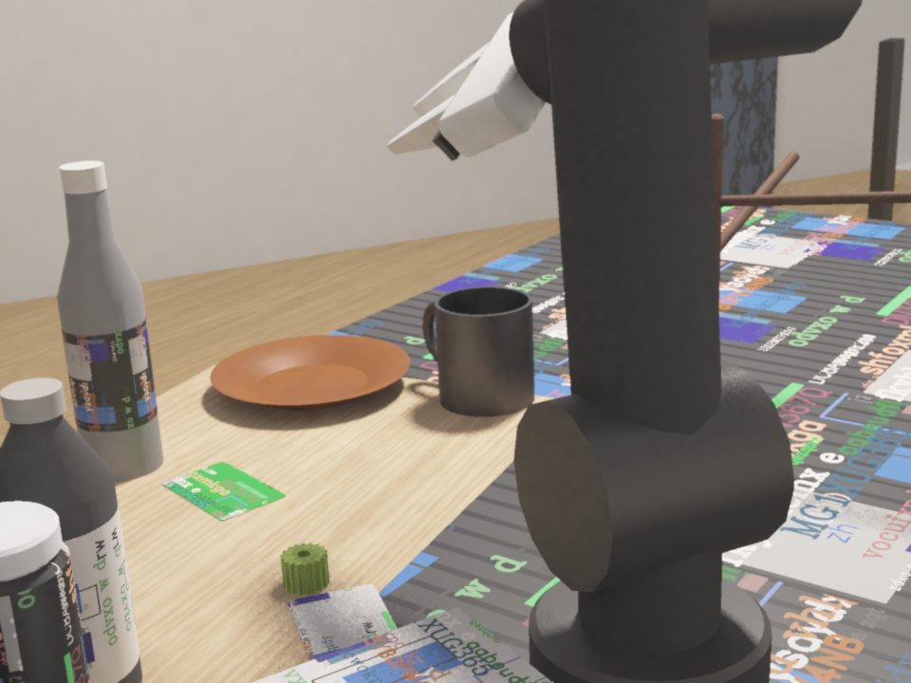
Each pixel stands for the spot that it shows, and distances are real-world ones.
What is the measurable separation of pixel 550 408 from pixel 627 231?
9.6 centimetres

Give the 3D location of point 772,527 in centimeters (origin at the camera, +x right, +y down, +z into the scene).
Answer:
(15.9, 9.3, 64.3)

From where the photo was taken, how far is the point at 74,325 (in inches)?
35.86

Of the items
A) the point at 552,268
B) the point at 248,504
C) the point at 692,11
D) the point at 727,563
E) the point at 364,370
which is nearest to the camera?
the point at 692,11

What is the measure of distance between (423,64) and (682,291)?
144.92 inches

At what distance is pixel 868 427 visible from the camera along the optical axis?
984 mm

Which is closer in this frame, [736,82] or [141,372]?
[141,372]

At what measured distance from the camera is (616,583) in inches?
24.45

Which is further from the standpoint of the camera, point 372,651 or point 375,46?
point 375,46

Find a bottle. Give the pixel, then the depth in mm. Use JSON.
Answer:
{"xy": [105, 333], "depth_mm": 911}

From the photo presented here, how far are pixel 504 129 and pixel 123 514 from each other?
39.3cm

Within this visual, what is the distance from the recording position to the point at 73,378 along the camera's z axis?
930 millimetres

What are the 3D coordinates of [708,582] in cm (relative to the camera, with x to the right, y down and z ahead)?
(12.7, 12.1, 64.3)

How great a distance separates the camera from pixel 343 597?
0.776m

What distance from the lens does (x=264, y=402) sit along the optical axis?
103.3cm

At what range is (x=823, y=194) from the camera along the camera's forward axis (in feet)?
2.924

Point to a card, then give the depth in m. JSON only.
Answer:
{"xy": [340, 618], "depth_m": 0.753}

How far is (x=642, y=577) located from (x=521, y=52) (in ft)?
0.970

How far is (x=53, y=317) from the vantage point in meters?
3.677
